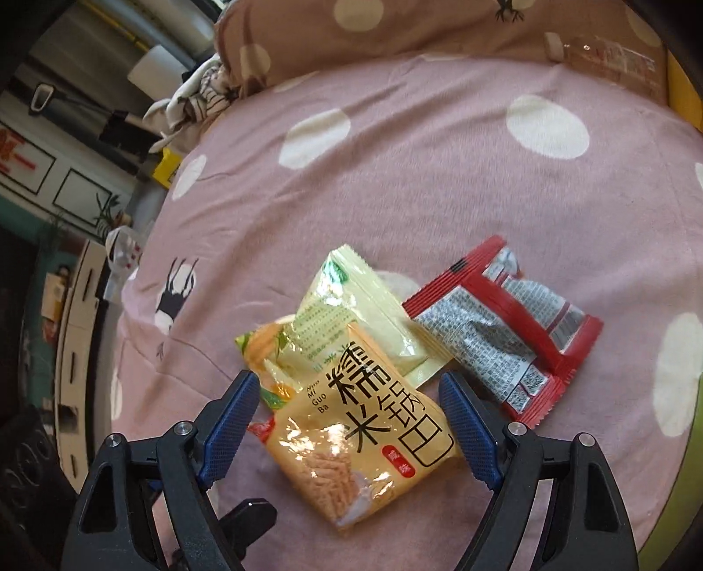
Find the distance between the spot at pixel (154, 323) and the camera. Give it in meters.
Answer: 0.223 metres or so.
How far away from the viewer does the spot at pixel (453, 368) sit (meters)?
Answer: It's 0.116 metres away.
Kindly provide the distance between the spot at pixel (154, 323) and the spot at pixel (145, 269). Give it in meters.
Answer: I'd say 0.095 metres.
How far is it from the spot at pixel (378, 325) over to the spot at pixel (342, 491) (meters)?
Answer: Around 0.079 metres.
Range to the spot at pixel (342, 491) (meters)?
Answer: 0.093 metres.
